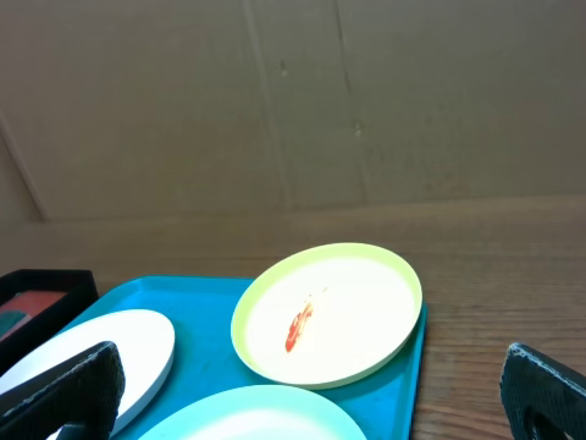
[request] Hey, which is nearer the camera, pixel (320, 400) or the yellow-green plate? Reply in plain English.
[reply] That's pixel (320, 400).
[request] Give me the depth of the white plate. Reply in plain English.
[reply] 420 millimetres from the camera.
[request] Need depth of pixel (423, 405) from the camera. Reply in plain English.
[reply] Roughly 289 millimetres from the viewpoint.
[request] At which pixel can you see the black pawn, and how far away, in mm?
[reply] I can't spot any black pawn.
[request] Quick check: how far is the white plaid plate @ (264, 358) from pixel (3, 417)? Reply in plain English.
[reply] I can't answer that: there isn't a white plaid plate in the photo.
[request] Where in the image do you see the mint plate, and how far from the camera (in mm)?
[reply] (253, 419), 304 millimetres
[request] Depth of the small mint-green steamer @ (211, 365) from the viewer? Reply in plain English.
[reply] I'd need a view that shows the small mint-green steamer, and this one doesn't.
